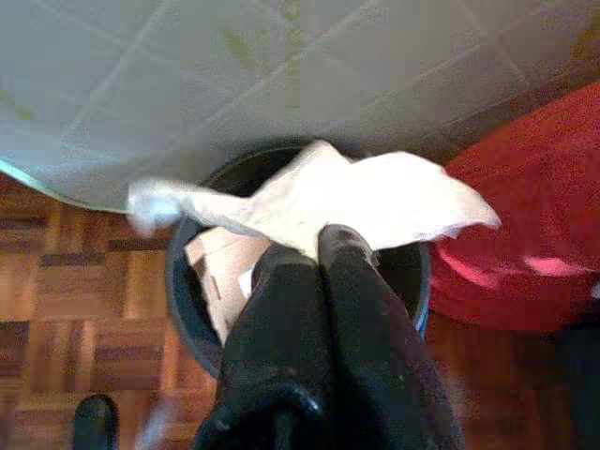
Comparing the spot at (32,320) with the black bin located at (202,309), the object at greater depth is the spot at (32,320).
